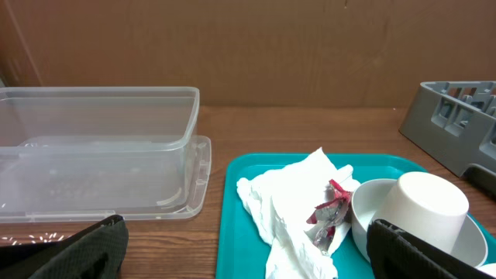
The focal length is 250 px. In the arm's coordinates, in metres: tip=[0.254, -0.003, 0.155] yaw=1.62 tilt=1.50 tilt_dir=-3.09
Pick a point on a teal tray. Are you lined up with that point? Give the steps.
Teal tray: at (243, 250)
Going straight down, the gripper lands: below the image
Offset right in the image ≈ 0.000 m
Offset up in the image ≈ 0.107 m
Image right, in the arm's axes = (cos(yaw), sin(yaw)) = (cos(1.62), sin(1.62)) = (-0.049, 0.999)
Image up, in the arm's axes = (-sin(yaw), cos(yaw)) = (-0.999, -0.049)
Move = offset right · image right + offset up · image up = 0.000 · (-0.049, 0.999) + 0.107 · (-0.999, -0.049) = (-0.107, -0.005) m
Goal = tip + move = (0.254, -0.003) + (-0.107, -0.005) = (0.147, -0.008) m
Length of the move = √((-0.107)² + (-0.005)²) = 0.107 m
Lined up (within 0.02 m)? 0.107 ≥ 0.02, so no
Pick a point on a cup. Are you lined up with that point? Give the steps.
Cup: at (424, 206)
Going straight down, the gripper lands: below the image
Offset right in the image ≈ 0.154 m
Offset up in the image ≈ 0.093 m
Image right, in the arm's axes = (cos(yaw), sin(yaw)) = (cos(1.62), sin(1.62)) = (-0.049, 0.999)
Image up, in the arm's axes = (-sin(yaw), cos(yaw)) = (-0.999, -0.049)
Move = offset right · image right + offset up · image up = 0.154 · (-0.049, 0.999) + 0.093 · (-0.999, -0.049) = (-0.100, 0.149) m
Goal = tip + move = (0.254, -0.003) + (-0.100, 0.149) = (0.154, 0.146) m
Length of the move = √((-0.100)² + 0.149²) = 0.179 m
Lined up (within 0.02 m)? 0.179 ≥ 0.02, so no
